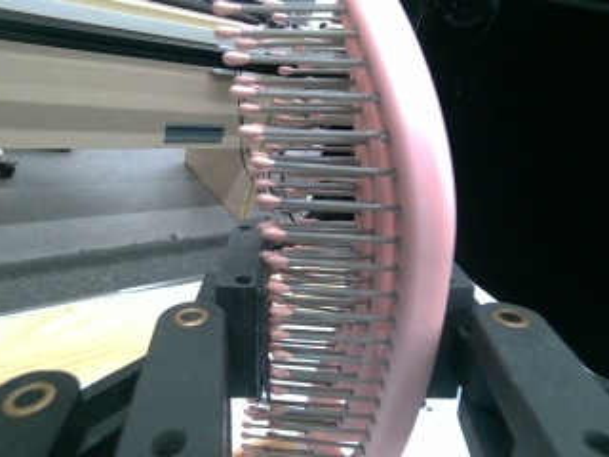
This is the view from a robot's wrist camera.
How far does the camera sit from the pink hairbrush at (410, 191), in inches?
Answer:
2.6in
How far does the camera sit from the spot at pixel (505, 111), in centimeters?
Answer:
118.4cm
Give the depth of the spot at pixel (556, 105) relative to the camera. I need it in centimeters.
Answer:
106.9cm
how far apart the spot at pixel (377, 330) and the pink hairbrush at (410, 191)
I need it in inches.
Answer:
1.1in
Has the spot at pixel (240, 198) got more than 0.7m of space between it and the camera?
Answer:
Yep
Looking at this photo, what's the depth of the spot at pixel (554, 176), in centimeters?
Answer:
109.8cm
